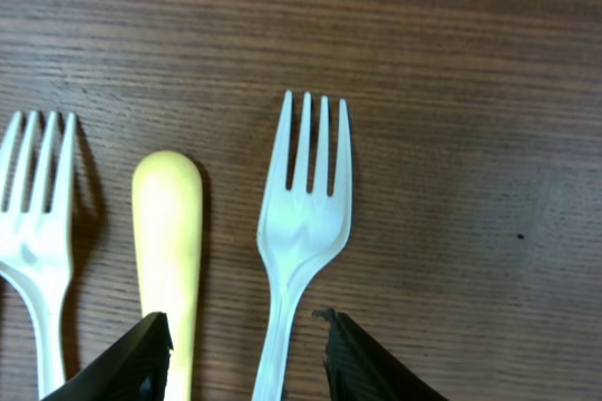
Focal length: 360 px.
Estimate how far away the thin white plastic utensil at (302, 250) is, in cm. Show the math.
Actual span ≈ 2.6 cm
Opposite edges: (258, 242), (335, 256)
Apparent span = √((335 - 258)² + (256 - 242)²) = 78 px
Depth = focal length × actual span / apparent span = 360 × 2.6 / 78 = 12.0 cm
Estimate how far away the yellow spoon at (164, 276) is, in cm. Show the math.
Actual span ≈ 1.9 cm
Opposite edges: (138, 276), (197, 276)
Apparent span = 197 - 138 = 59 px
Depth = focal length × actual span / apparent span = 360 × 1.9 / 59 = 11.6 cm
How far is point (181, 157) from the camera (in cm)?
11.3
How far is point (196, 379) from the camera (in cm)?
13.2
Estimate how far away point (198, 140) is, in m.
0.118
